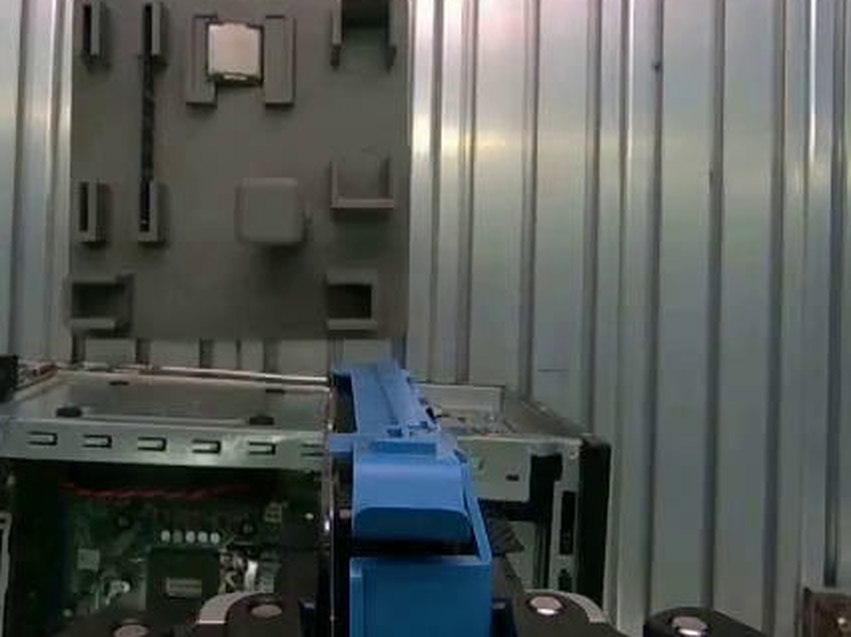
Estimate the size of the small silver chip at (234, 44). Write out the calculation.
Actual size ≈ 3.4 cm
Edge pixels: (234, 24), (234, 80)
Size in the image = 80 - 24 = 56 px
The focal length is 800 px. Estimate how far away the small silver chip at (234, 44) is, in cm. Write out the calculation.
Depth = focal length · actual size / size in the image = 800 · 3.4 / 56 = 48.6 cm
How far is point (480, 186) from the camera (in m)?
0.501
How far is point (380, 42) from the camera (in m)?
0.492
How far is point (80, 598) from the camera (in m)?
0.470
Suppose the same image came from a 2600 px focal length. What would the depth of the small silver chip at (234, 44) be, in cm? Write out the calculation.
Depth = focal length · actual size / size in the image = 2600 · 3.4 / 56 = 157.9 cm
